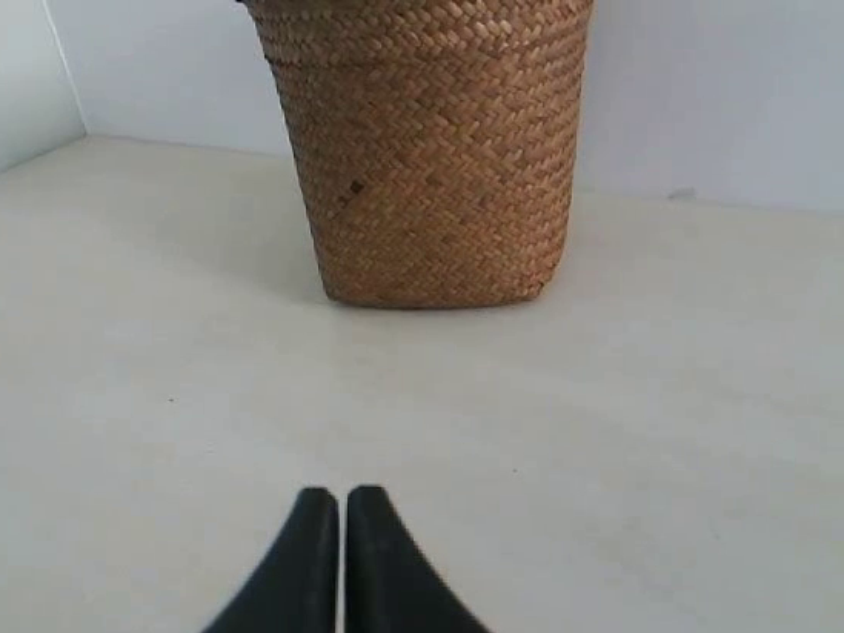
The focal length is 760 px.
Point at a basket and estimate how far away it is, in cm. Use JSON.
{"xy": [432, 111], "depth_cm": 45.6}
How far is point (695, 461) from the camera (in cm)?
39.4
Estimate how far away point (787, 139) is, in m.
0.569
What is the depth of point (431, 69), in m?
0.439
